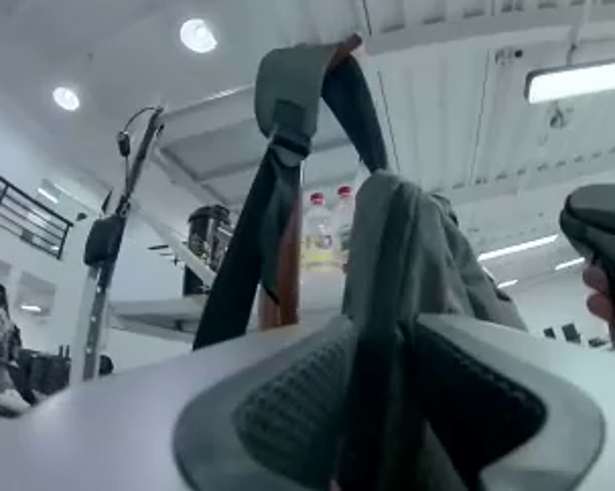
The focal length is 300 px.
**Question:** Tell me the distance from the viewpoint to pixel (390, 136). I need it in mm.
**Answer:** 2178mm

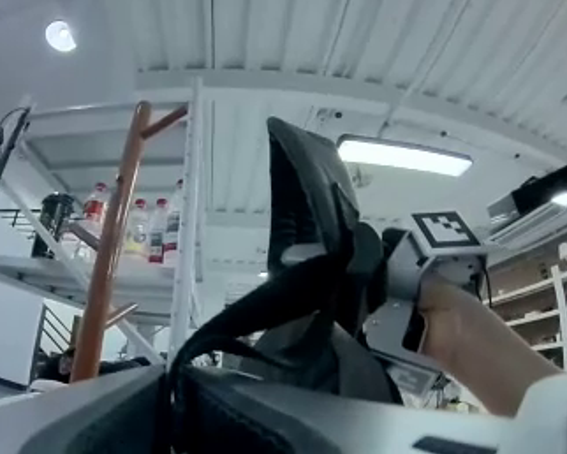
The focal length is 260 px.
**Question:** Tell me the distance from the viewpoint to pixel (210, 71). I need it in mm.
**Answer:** 1513mm

